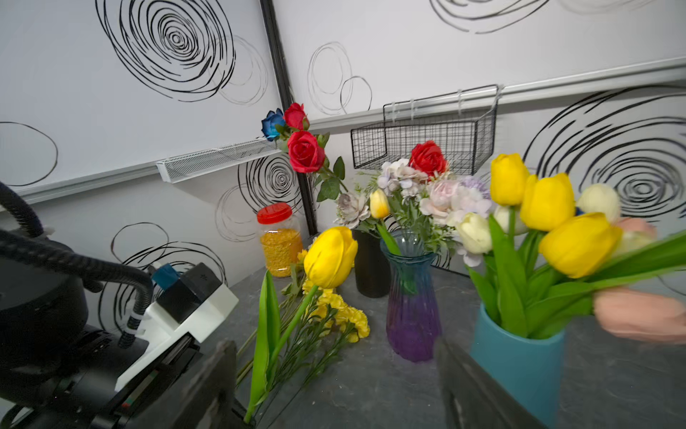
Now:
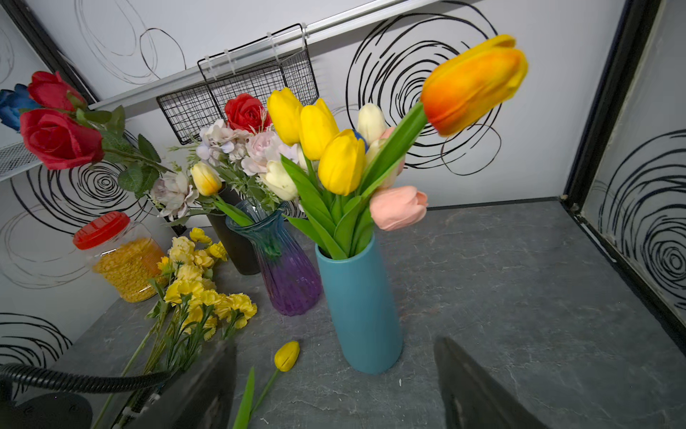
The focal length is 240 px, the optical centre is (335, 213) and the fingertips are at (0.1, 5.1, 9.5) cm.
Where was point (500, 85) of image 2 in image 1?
out of view
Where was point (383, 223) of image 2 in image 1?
[613, 325]
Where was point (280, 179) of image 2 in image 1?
[478, 232]
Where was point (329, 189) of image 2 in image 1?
[554, 264]
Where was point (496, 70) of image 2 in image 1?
out of view
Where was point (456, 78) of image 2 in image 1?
out of view
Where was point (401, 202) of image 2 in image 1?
[657, 313]
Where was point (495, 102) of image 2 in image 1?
out of view
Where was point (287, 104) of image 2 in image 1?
[518, 170]
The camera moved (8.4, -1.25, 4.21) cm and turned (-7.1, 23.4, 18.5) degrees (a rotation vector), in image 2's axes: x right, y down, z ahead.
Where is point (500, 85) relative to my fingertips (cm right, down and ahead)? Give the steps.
Match in image 1: out of view, so can't triangulate
Depth ≈ 10.6 cm
Right of the camera ≈ 7.3 cm
Down from the camera ≈ -5.3 cm
Offset = (right, down, depth) - fingertips = (7.3, -5.3, 10.6) - (0.1, 5.1, 9.5) = (7.2, -10.4, 1.1) cm
Would the fingertips close on that exact spot? no
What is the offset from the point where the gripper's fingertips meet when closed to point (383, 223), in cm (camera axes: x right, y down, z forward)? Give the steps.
Match in image 1: (613, 325)
Lens distortion: small
Corrected for the turn = (613, 325) rotated by (7.1, -23.4, -18.5) degrees = (458, 213)
Shift in x = 458 - 383 = 75 px
Pixels from centre = 458 - 335 = 123 px
Depth = (focal length * move right - pixels from centre * move ahead) / shift = (240 * 8.4 - 123 * 4.21) / 75 = (2016 - 517.83) / 75 = 1498.17 / 75 = 20.0 cm
Right of the camera = (x - centre x) * depth / focal length = (383 - 335) * 20.0 / 240 = 4.0 cm
Down from the camera = (y - centre y) * depth / focal length = (223 - 213) * 20.0 / 240 = 0.8 cm
Offset = (right, down, depth) - fingertips = (4.0, 0.8, 20.0) - (0.1, 5.1, 9.5) = (3.9, -4.3, 10.5) cm
Would the fingertips close on that exact spot? no
